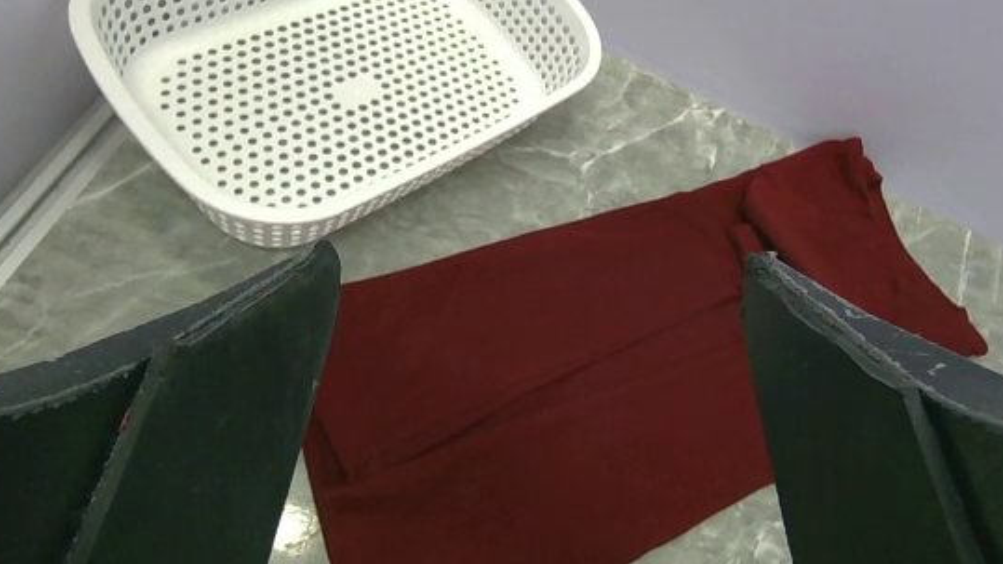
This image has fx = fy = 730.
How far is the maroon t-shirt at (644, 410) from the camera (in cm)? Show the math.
Actual span ≈ 24.6 cm
Endpoints: (588, 218), (681, 532)
Span in the image = √((681 - 588)² + (532 - 218)²) = 327 px
Depth = focal length · actual span / span in the image = 730 · 24.6 / 327 = 54.9 cm
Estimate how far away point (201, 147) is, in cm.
51.3
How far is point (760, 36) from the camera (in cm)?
70.3
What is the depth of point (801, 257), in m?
0.676
